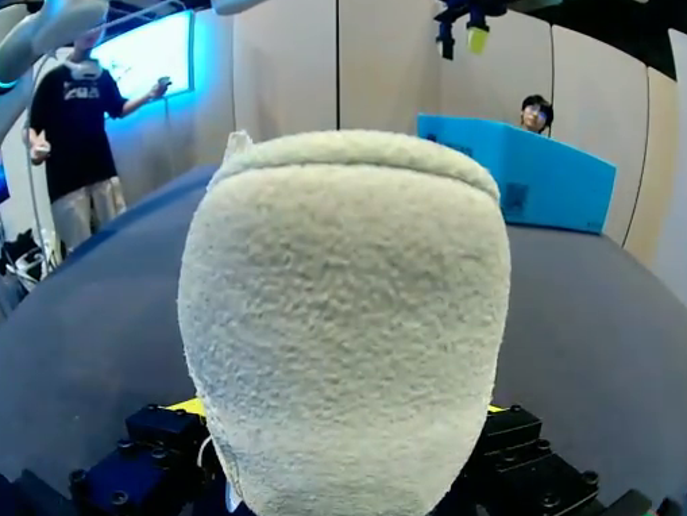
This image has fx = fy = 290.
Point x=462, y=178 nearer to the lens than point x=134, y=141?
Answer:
Yes
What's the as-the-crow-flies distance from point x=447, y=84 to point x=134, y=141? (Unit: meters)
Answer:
2.18 metres
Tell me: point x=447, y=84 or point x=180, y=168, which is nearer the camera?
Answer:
Point x=447, y=84
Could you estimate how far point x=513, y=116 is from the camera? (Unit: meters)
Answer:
1.45 metres
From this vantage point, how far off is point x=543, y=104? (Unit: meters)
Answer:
1.12 metres
